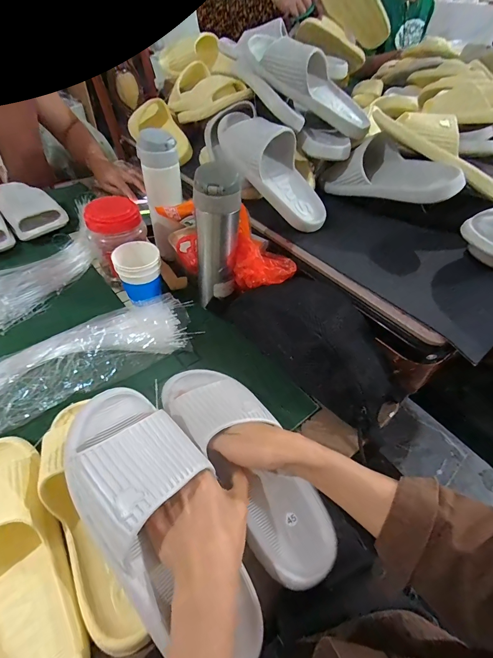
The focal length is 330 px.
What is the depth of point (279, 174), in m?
0.530
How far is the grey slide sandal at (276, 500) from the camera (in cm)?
37.0
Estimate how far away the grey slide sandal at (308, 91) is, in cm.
58.2
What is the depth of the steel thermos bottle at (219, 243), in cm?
49.3
